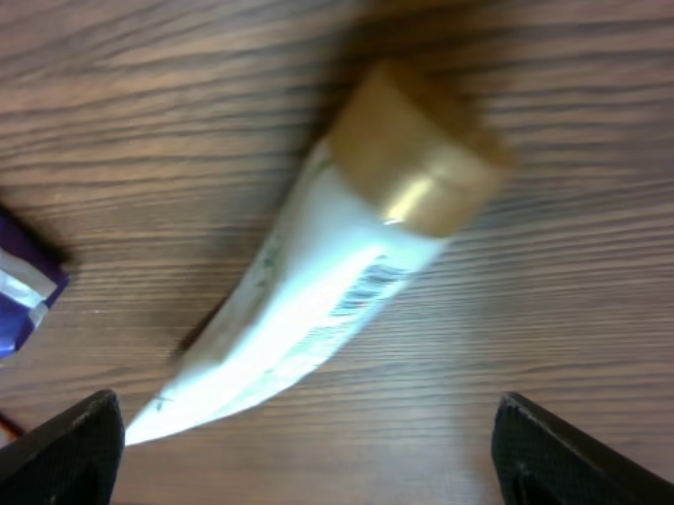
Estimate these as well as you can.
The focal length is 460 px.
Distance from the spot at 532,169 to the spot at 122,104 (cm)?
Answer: 14.4
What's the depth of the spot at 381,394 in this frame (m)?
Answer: 0.246
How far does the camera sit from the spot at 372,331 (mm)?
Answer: 216
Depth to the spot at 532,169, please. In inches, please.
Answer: 6.2
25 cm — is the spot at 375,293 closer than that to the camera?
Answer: Yes.
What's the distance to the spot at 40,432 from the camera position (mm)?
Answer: 70
